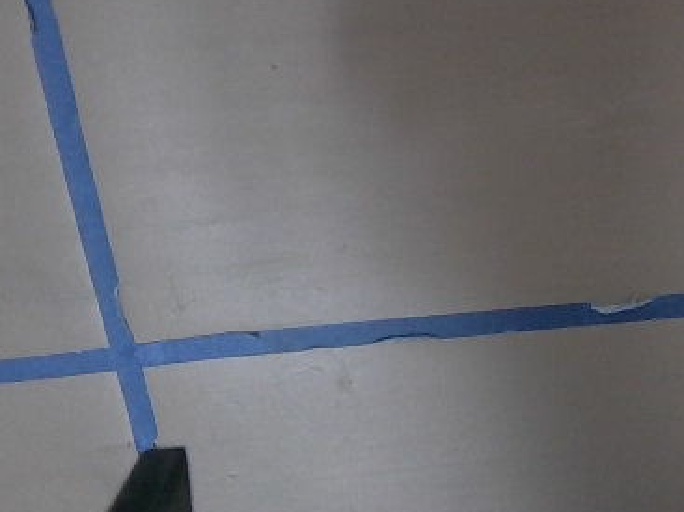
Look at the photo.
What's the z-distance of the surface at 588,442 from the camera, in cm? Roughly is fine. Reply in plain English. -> 34 centimeters from the camera.
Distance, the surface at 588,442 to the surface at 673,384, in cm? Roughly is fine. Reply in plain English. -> It's about 4 centimeters.
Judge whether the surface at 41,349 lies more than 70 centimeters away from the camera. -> no
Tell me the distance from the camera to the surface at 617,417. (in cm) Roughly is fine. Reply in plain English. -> Somewhere near 33 centimeters.
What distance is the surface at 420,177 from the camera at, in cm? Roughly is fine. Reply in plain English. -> Depth: 30 centimeters.
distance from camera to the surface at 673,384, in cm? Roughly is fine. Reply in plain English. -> Approximately 33 centimeters.
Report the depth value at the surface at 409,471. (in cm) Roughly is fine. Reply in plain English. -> I'd estimate 35 centimeters.
